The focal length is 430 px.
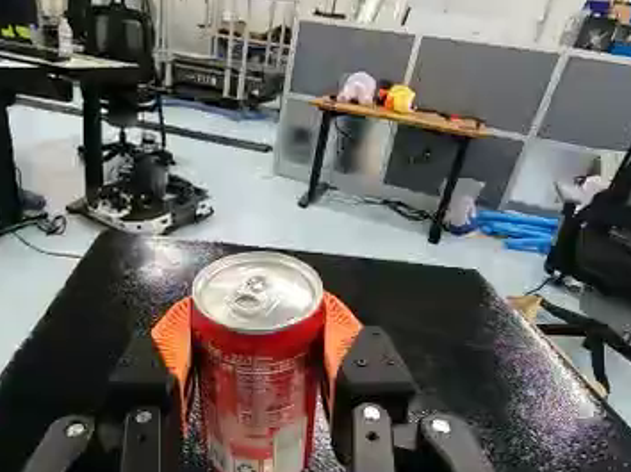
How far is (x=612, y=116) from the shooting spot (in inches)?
113.78

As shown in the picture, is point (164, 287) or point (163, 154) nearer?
point (164, 287)

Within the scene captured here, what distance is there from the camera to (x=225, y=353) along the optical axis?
0.158 metres

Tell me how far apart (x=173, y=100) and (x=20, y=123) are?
2.341 meters

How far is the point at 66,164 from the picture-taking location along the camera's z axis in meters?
2.936

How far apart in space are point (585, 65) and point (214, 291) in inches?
128.55

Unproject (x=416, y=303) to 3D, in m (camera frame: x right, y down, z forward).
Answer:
(0.103, 0.071, 0.464)

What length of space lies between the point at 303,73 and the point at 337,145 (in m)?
0.584

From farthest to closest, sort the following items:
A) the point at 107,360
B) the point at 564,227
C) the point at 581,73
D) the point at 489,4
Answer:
the point at 489,4 → the point at 581,73 → the point at 564,227 → the point at 107,360

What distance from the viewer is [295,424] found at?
0.183 metres

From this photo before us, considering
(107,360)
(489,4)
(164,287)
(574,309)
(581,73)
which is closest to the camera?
(107,360)

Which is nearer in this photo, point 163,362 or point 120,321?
point 163,362

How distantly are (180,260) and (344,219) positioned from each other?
2481mm

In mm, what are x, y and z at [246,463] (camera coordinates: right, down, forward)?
(-31, 102, 186)

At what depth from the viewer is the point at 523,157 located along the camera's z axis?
3066mm

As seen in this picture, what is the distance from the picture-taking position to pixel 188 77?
5.588 metres

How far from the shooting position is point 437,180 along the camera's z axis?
3194 millimetres

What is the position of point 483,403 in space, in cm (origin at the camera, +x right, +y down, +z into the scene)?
(12.8, 13.0, 34.8)

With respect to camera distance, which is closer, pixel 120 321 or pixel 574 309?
pixel 120 321

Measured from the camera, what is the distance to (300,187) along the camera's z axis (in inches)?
132.96

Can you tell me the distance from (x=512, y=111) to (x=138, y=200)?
2.399 m

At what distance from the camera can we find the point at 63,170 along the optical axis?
282.6 cm

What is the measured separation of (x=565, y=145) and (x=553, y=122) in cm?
17.7
